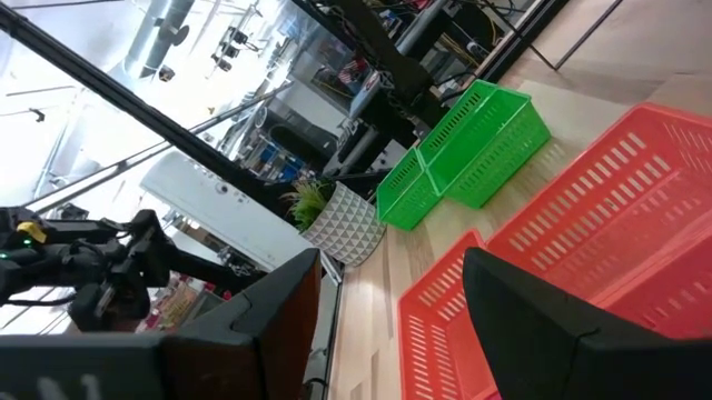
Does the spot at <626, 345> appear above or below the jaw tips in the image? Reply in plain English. The spot at <626, 345> appears below the jaw tips in the image.
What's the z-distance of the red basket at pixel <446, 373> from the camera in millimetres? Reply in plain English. The red basket at pixel <446, 373> sits 325mm from the camera.
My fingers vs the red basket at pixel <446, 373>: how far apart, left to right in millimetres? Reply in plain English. The horizontal offset in the image from the tool tip to the red basket at pixel <446, 373> is 66mm right.
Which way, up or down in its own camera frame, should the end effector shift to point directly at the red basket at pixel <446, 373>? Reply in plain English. From the wrist cam's viewpoint, getting the tool on the red basket at pixel <446, 373> means going down.
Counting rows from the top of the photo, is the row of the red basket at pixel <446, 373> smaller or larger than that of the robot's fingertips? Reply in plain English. The row number is larger for the red basket at pixel <446, 373>.
